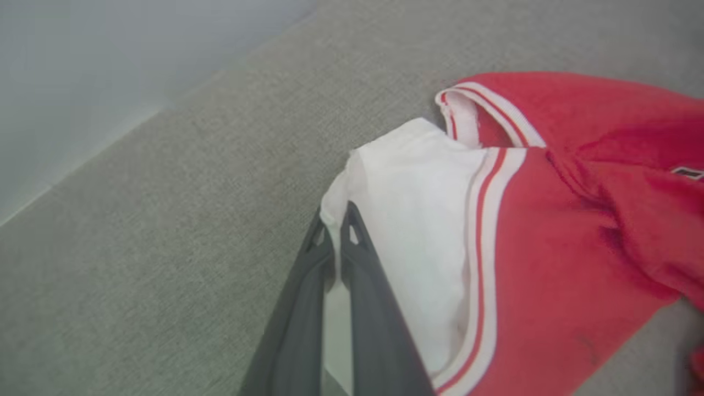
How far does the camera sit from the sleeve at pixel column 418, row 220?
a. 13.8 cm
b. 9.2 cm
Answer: a
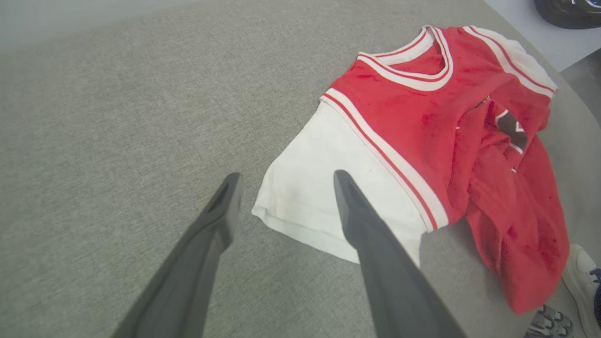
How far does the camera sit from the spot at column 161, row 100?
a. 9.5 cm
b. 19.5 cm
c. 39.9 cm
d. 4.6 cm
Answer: b
